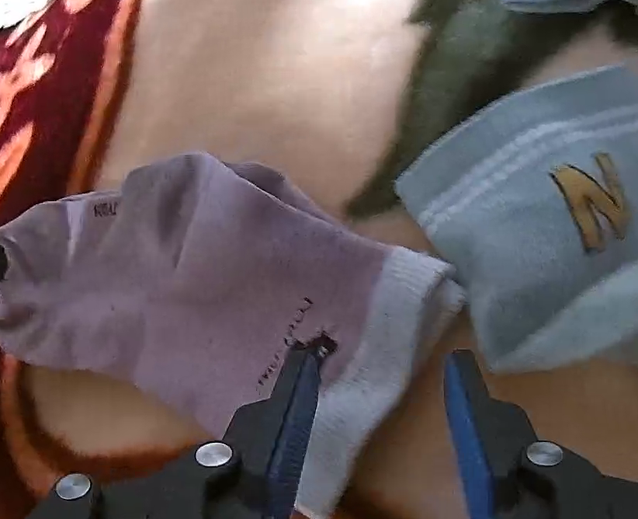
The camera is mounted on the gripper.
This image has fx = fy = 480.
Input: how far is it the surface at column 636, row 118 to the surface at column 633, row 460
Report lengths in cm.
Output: 11.1 centimetres
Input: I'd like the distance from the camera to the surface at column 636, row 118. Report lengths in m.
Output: 0.127 metres
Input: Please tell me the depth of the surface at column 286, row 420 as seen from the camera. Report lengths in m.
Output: 0.092 metres
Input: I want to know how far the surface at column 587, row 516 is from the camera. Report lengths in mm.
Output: 58 millimetres
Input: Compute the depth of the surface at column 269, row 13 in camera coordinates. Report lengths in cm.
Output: 21.1 centimetres
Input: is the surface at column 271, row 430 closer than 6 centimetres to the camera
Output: No
